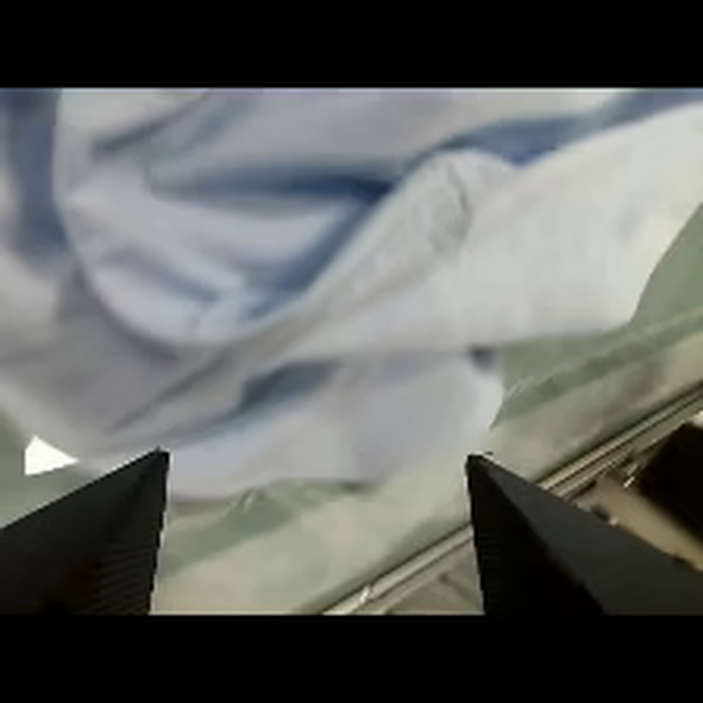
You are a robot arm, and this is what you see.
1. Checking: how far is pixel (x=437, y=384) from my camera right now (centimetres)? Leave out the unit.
32.9
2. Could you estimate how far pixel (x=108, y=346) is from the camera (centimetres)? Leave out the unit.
20.4
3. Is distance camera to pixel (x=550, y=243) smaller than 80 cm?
Yes.
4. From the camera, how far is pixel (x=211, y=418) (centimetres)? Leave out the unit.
24.1
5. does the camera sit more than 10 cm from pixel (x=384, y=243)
Yes.
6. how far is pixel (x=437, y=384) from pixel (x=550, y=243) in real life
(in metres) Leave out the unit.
0.092
